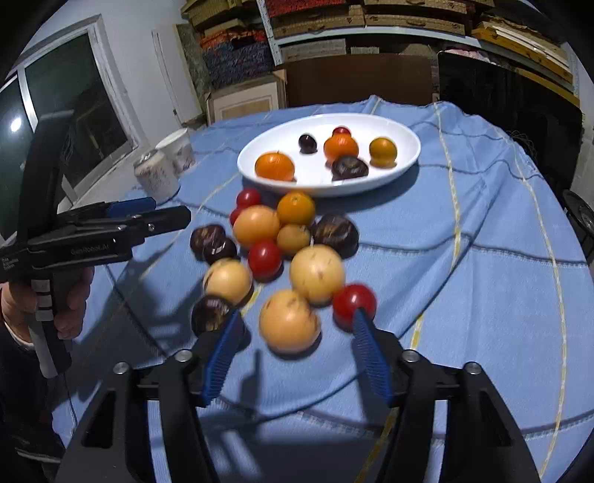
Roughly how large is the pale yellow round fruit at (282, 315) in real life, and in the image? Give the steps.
Physical size ≈ 3.9 cm
Opposite edges: (269, 298), (306, 348)
Apparent size = √((306 − 269)² + (348 − 298)²) = 62 px
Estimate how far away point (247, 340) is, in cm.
16.3
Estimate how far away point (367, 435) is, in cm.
10.1
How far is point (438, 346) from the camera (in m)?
0.127
